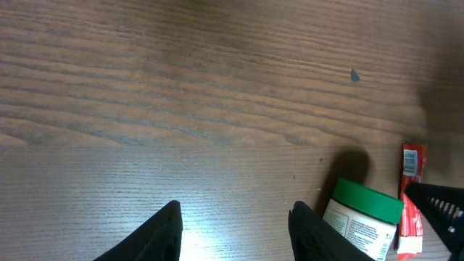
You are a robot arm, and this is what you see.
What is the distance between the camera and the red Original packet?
30.5 centimetres.
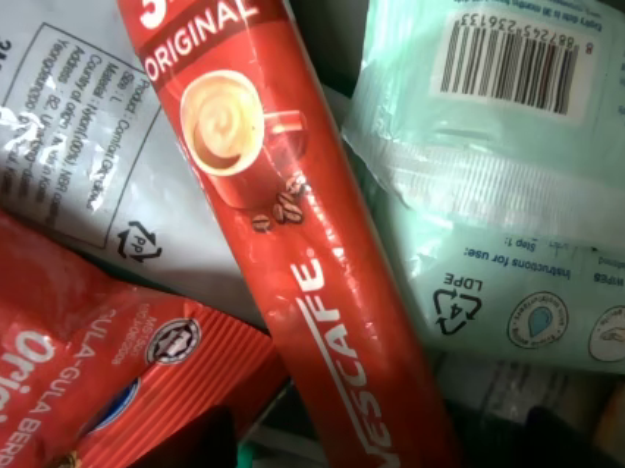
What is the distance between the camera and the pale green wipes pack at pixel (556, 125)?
8.5 centimetres.
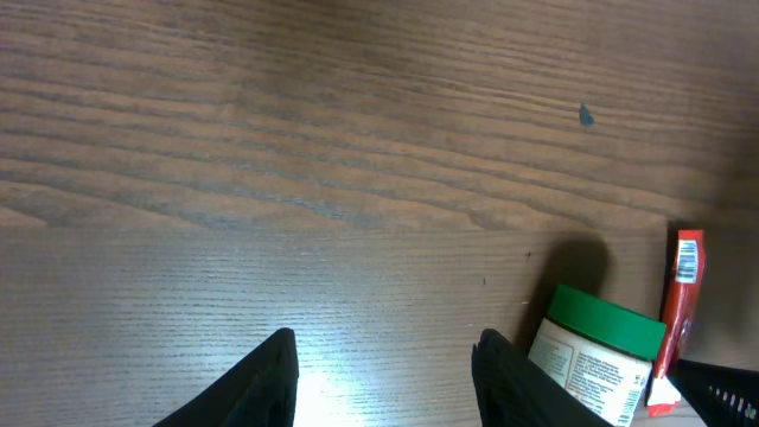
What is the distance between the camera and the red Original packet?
30.1 centimetres.
